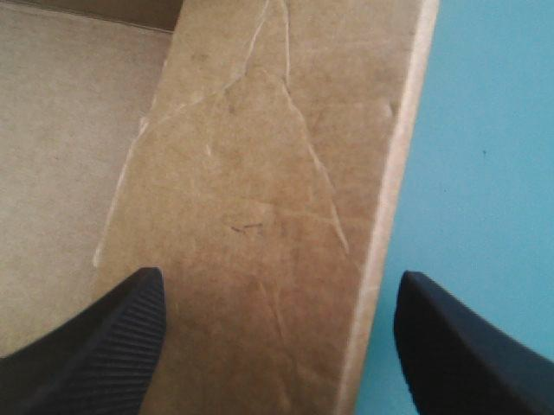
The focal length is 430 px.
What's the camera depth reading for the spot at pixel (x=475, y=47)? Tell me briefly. Its depth is about 0.213 m.
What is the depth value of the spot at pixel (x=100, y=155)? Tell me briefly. That's 0.221 m.
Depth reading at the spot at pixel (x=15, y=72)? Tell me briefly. It's about 0.235 m away.
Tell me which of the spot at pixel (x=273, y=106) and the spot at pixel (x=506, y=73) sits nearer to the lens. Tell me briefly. The spot at pixel (x=273, y=106) is nearer.
